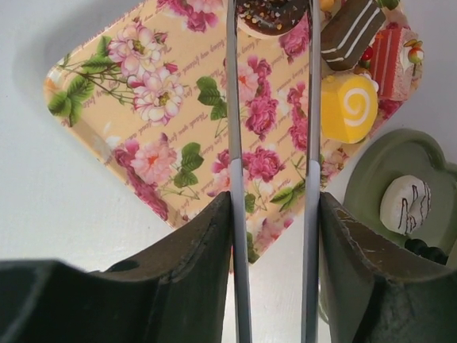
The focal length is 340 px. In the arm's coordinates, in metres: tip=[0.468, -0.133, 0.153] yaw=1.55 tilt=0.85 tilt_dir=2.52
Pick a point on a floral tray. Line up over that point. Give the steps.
Floral tray: pixel (136, 94)
Where the gripper would land: (182, 150)
Gap right in the picture ≈ -0.030 m
Gap up in the picture ≈ 0.043 m
Picture right, in the arm's axes = (cos(yaw), sin(yaw)) = (cos(1.55), sin(1.55)) = (0.021, 1.000)
Picture up, in the arm's axes = (-sin(yaw), cos(yaw)) = (-1.000, 0.021)
Move = gap right × picture right + gap up × picture up = -0.030 × (0.021, 1.000) + 0.043 × (-1.000, 0.021) = (-0.044, -0.029) m
Goal = tip + move = (0.468, -0.133) + (-0.044, -0.029) = (0.424, -0.162) m
Length of the move = √((-0.044)² + (-0.029)²) = 0.053 m
Lined up before moving (within 0.02 m)? 0.053 ≥ 0.02, so no
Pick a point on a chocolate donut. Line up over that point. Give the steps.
Chocolate donut: pixel (271, 0)
Where the gripper would land: (182, 150)
Gap right in the picture ≈ 0.063 m
Gap up in the picture ≈ 0.108 m
Picture right, in the arm's axes = (cos(yaw), sin(yaw)) = (cos(1.55), sin(1.55)) = (0.021, 1.000)
Picture up, in the arm's axes = (-sin(yaw), cos(yaw)) = (-1.000, 0.021)
Move = gap right × picture right + gap up × picture up = 0.063 × (0.021, 1.000) + 0.108 × (-1.000, 0.021) = (-0.107, 0.065) m
Goal = tip + move = (0.468, -0.133) + (-0.107, 0.065) = (0.361, -0.068) m
Length of the move = √((-0.107)² + 0.065²) = 0.125 m
Lined up before moving (within 0.02 m)? 0.125 ≥ 0.02, so no
